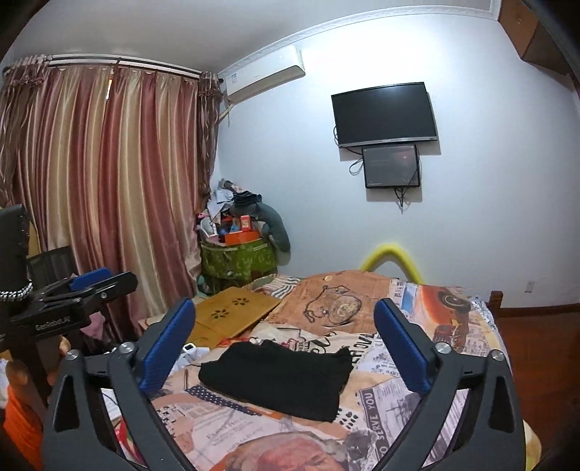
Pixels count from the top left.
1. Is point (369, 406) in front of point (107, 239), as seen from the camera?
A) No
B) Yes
B
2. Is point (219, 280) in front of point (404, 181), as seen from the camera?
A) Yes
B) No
B
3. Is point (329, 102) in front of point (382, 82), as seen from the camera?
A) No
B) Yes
A
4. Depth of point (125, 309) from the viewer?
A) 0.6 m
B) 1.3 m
B
